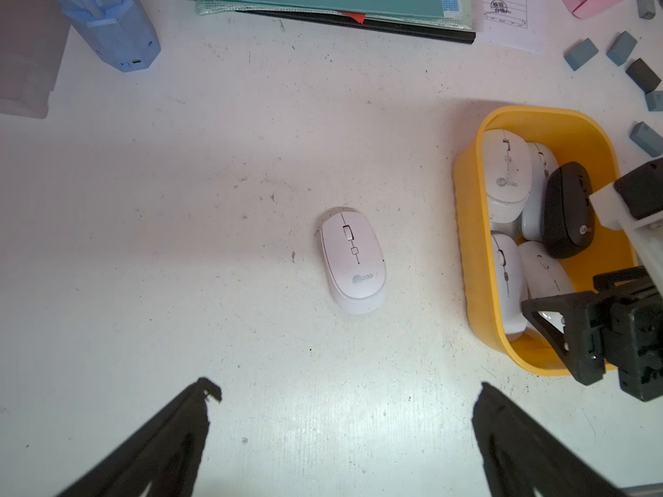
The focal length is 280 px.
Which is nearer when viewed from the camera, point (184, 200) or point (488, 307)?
point (488, 307)

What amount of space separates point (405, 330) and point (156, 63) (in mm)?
379

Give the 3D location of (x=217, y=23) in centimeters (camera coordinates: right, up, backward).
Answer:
(-13.0, 24.2, -31.9)

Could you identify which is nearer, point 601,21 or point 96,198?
point 96,198

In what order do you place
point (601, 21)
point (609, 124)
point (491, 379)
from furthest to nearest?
point (601, 21) → point (609, 124) → point (491, 379)

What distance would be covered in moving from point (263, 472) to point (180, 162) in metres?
0.293

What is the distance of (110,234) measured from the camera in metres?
0.274

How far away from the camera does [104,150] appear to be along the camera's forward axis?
0.284 m

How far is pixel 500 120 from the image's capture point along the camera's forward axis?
11.19 inches

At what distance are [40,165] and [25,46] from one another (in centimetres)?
10.3

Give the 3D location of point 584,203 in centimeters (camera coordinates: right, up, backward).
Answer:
(26.6, 4.4, -28.2)

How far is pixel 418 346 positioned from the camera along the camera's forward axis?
0.295 meters

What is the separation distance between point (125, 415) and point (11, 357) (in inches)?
4.21

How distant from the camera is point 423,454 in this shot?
0.279 metres

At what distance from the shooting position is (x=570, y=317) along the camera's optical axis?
0.699 ft

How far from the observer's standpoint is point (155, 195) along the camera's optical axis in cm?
28.4

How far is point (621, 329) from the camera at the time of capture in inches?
7.44
